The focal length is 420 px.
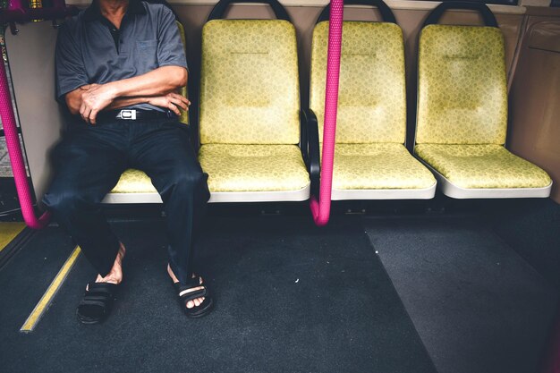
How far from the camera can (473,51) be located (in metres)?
2.23

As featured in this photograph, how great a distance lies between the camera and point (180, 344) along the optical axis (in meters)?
1.56

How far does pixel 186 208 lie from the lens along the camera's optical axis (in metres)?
1.62

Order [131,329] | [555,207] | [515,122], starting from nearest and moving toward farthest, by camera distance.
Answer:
[131,329] → [555,207] → [515,122]

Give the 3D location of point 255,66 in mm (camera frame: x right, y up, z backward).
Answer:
(-126, 612, -2127)

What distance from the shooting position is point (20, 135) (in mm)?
1856

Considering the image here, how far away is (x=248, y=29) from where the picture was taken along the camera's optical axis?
210cm

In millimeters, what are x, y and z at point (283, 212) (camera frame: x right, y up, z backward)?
(19, -156, -2504)

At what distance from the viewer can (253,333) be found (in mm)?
1624

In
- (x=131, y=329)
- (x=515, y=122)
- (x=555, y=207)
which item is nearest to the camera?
(x=131, y=329)

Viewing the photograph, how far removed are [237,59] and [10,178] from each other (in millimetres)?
1433

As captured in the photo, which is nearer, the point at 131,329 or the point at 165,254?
the point at 131,329

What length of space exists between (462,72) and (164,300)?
190 centimetres

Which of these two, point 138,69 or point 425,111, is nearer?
point 138,69

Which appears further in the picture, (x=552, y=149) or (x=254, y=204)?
(x=254, y=204)

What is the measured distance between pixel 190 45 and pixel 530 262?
2147 mm

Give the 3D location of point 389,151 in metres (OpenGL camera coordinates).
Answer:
(0.56, 0.18, -2.14)

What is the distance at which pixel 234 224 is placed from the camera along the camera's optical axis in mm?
2420

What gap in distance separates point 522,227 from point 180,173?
5.79ft

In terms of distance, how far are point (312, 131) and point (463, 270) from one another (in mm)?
1014

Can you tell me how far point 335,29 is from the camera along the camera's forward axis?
4.33 ft

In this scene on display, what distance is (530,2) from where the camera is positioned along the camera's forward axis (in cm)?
240

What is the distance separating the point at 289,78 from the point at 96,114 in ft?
3.10
